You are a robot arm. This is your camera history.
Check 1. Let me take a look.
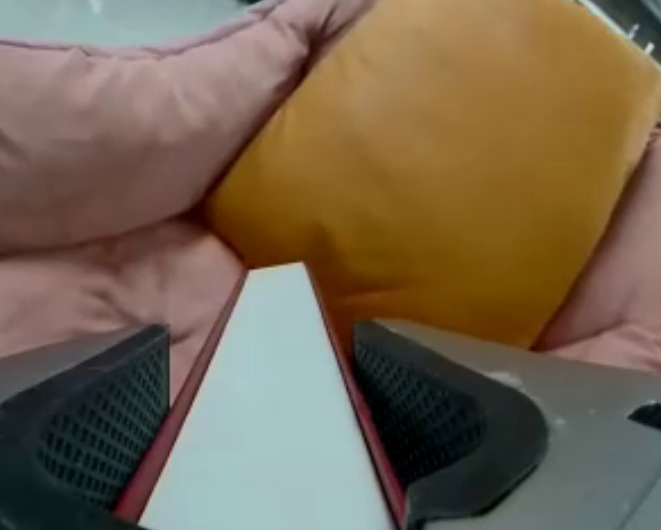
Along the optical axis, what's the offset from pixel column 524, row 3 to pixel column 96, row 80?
-11.6 cm
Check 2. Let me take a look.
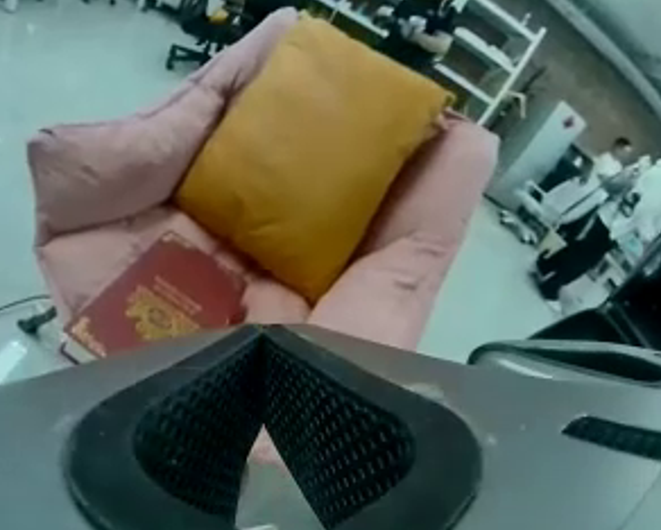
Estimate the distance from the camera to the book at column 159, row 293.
45.4 cm
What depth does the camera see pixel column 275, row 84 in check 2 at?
58.4 cm
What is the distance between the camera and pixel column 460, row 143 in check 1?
29.6 cm
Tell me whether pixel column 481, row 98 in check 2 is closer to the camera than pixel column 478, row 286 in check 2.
no
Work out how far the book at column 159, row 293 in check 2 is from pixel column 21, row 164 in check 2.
99.5 cm
